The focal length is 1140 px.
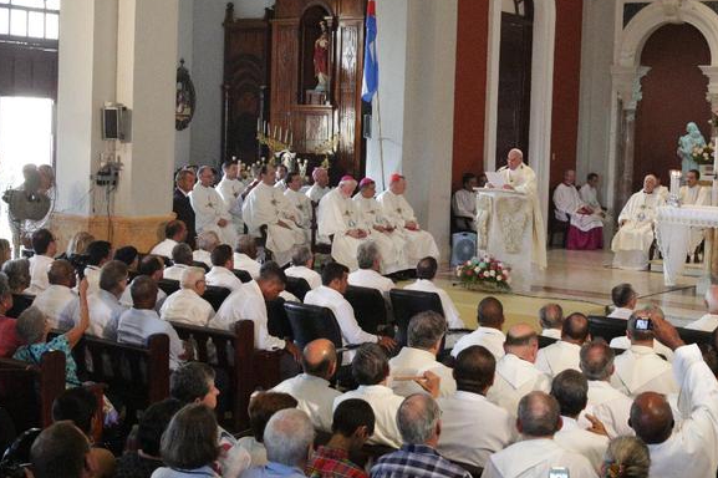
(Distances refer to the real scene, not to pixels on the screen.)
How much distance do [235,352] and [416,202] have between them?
29.1ft

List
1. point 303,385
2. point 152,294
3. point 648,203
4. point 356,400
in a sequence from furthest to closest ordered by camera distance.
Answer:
point 648,203 > point 152,294 > point 303,385 > point 356,400

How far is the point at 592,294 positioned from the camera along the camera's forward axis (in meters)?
13.0

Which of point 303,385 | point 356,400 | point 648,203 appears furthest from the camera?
point 648,203

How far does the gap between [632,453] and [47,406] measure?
3.02 m

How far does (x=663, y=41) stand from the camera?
2029cm

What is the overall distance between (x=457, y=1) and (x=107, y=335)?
9.87 metres

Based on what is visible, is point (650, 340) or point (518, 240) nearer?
point (650, 340)

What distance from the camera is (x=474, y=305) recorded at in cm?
1246

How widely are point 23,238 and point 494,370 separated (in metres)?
9.31

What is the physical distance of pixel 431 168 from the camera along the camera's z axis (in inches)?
606

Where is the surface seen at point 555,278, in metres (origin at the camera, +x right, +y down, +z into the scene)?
(2.51, 0.50, 14.46)

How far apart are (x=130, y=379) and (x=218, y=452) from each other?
251cm

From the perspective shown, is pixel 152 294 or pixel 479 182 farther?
pixel 479 182

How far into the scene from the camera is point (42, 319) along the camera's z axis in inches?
246

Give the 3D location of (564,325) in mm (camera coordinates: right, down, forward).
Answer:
(1238, 523, 6837)

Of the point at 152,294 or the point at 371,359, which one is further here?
the point at 152,294

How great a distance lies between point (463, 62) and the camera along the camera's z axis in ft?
54.5

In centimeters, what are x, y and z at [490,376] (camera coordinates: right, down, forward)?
(62, 64, 532)

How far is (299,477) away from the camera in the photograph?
3965mm

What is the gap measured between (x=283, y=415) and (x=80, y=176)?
26.4 ft

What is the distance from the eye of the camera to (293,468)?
13.3 ft

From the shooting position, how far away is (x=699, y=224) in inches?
500
